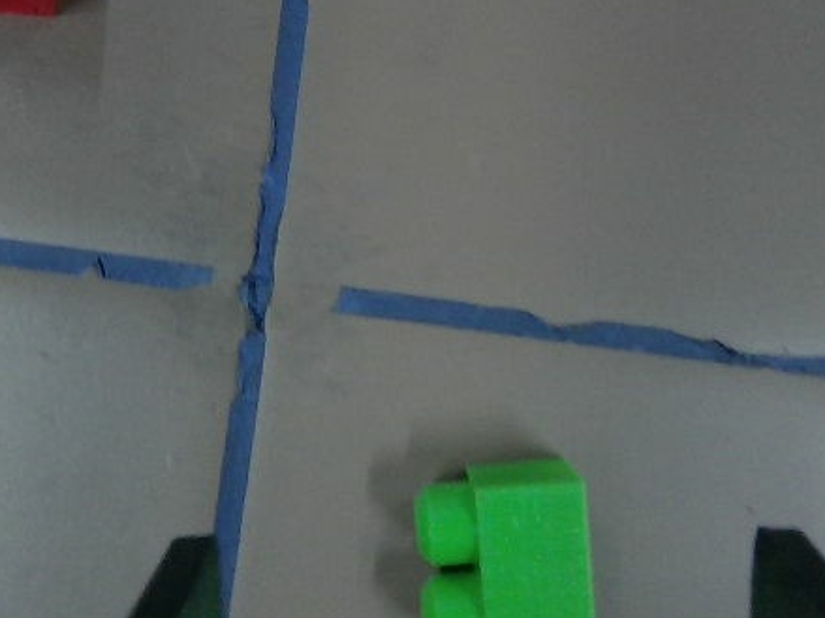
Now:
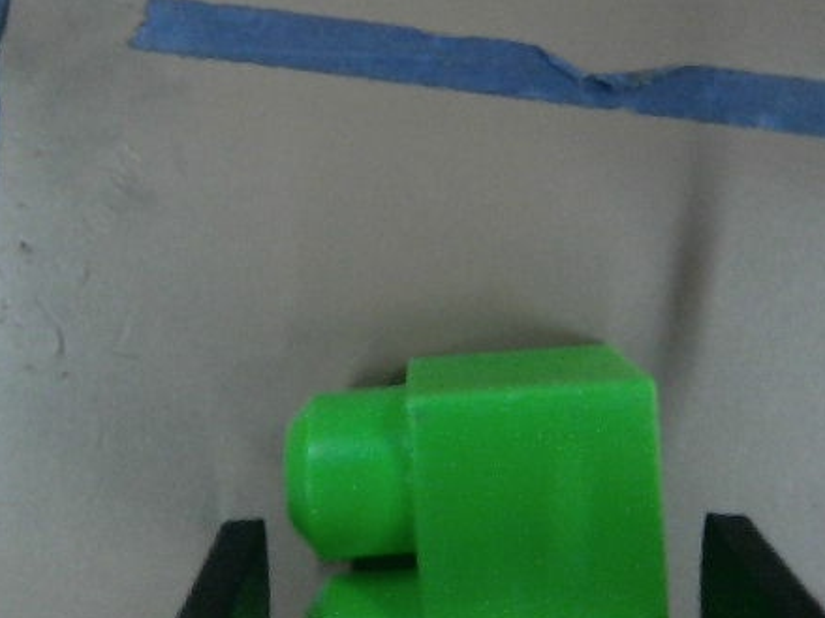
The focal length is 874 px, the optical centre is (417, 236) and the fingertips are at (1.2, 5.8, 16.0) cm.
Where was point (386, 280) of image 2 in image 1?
[454, 426]
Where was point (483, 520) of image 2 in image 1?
[510, 549]
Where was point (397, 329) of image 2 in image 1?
[459, 451]
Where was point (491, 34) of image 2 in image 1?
[506, 306]
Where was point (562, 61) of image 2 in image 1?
[541, 318]
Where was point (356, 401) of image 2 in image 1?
[448, 489]
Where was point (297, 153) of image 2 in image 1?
[412, 363]
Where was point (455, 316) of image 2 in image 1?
[488, 444]
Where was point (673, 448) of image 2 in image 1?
[593, 510]
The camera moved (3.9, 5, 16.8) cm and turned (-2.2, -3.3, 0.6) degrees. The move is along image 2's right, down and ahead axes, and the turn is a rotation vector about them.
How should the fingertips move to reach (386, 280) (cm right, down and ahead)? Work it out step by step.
In image 1: (454, 426)
Lens distortion: small
Without the rotation = (454, 426) rotated by (2.2, 3.3, -0.6) degrees = (506, 391)
Parallax in x = 506 − 386 = 120 px
Pixels from centre = 506 − 417 = 89 px
Depth = (focal length × move right − pixels from centre × move ahead) ÷ parallax = (874 × 3.9 − 89 × 16.8) ÷ 120 = (3408.6 − 1495.2) ÷ 120 = 1913.4 ÷ 120 = 15.9 cm
Right of the camera = (x − centre x) × depth ÷ focal length = (386 − 417) × 15.9 ÷ 874 = -0.6 cm
Down from the camera = (y − centre y) × depth ÷ focal length = (280 − 236) × 15.9 ÷ 874 = 0.8 cm
From the fingertips = (right, down, depth) − fingertips = (-0.6, 0.8, 15.9) − (1.2, 5.8, 16.0) = (-1.8, -5.0, -0.1) cm
Would the fingertips close on that exact spot? no
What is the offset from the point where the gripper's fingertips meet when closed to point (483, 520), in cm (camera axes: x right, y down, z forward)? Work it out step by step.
In image 1: (510, 549)
Lens distortion: small
Without the rotation = (510, 549) rotated by (2.2, 3.3, -0.6) degrees = (563, 513)
Parallax in x = 563 − 483 = 80 px
Pixels from centre = 563 − 417 = 146 px
Depth = (focal length × move right − pixels from centre × move ahead) ÷ parallax = (874 × 3.9 − 146 × 16.8) ÷ 80 = (3408.6 − 2452.8) ÷ 80 = 955.8 ÷ 80 = 11.9 cm
Right of the camera = (x − centre x) × depth ÷ focal length = (483 − 417) × 11.9 ÷ 874 = 0.9 cm
Down from the camera = (y − centre y) × depth ÷ focal length = (520 − 236) × 11.9 ÷ 874 = 3.9 cm
From the fingertips = (right, down, depth) − fingertips = (0.9, 3.9, 11.9) − (1.2, 5.8, 16.0) = (-0.3, -1.9, -4.1) cm
Would the fingertips close on that exact spot? no
